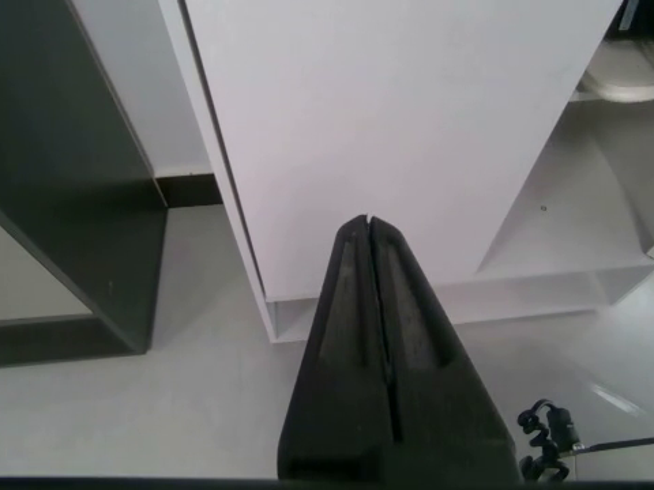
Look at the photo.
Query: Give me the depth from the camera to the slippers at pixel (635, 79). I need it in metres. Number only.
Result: 0.361
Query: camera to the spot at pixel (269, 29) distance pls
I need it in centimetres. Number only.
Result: 24.6
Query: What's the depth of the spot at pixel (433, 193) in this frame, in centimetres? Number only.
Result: 37.7
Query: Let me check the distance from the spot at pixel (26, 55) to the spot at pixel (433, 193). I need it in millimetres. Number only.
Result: 375
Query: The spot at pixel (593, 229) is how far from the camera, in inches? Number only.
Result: 21.2
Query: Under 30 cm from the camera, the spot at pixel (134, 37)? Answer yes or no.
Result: no
